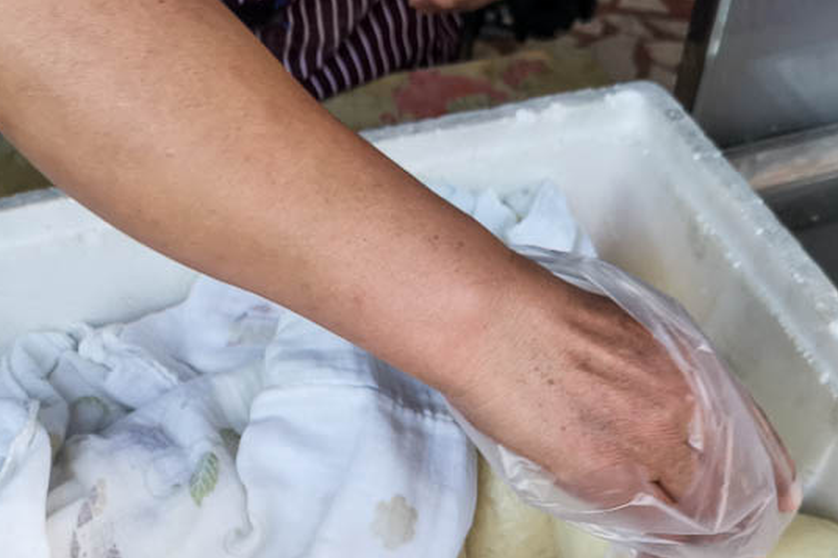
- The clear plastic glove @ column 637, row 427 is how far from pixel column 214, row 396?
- My estimate is 9.0 in.
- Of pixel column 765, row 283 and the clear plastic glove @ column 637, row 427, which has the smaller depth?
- The clear plastic glove @ column 637, row 427 is nearer.
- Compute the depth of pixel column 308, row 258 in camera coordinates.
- It's 19.8 in away.
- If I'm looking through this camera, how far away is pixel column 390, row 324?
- Pixel column 390, row 324 sits about 20.5 in away.
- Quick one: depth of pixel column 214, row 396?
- 27.7 in or so.
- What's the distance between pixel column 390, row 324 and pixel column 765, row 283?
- approx 9.9 in
